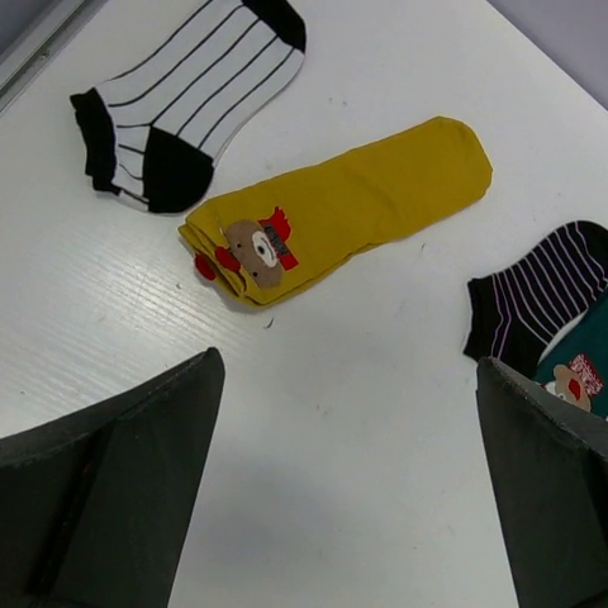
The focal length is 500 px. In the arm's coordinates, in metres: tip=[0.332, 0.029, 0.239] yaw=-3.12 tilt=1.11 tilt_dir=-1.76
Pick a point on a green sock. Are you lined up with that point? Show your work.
Green sock: pixel (602, 357)
Spot straight below the gripper: (235, 384)
Error right in the image ≈ 0.339 m
Error up in the image ≈ 0.034 m
Image right, in the arm's axes = (cos(yaw), sin(yaw)) = (cos(-3.12), sin(-3.12)) = (-1.000, -0.022)
Image up, in the arm's axes = (-sin(yaw), cos(yaw)) = (0.022, -1.000)
Move = error right × image right + error up × image up = 0.339 × (-1.000, -0.022) + 0.034 × (0.022, -1.000) = (-0.338, -0.041) m
New position = tip + move = (0.332, 0.029) + (-0.338, -0.041) = (-0.006, -0.012) m
Distance to move = √((-0.338)² + (-0.041)²) = 0.340 m
Lined up (within 0.02 m)? 0.340 ≥ 0.02, so no
